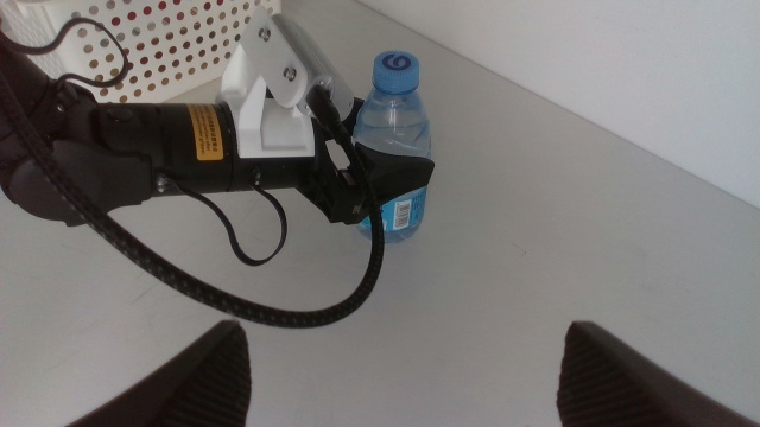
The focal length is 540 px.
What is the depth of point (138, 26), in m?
0.509
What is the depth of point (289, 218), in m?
0.496
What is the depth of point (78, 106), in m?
0.300
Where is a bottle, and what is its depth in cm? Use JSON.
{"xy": [392, 131], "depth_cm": 38.7}
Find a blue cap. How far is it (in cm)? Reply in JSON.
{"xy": [397, 64], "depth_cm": 37.1}
